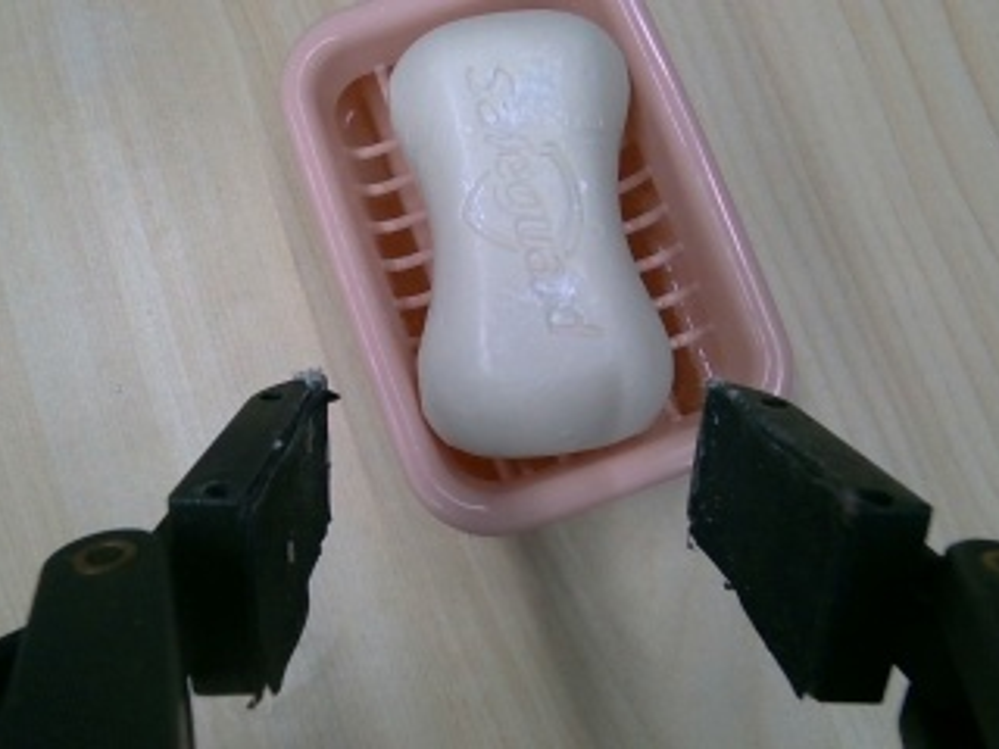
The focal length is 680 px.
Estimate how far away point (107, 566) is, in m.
0.065
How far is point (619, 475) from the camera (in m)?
0.137
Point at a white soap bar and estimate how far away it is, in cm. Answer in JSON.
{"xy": [544, 351], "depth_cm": 12.6}
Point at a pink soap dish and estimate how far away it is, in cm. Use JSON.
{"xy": [488, 494], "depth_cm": 13.8}
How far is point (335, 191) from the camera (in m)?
0.148
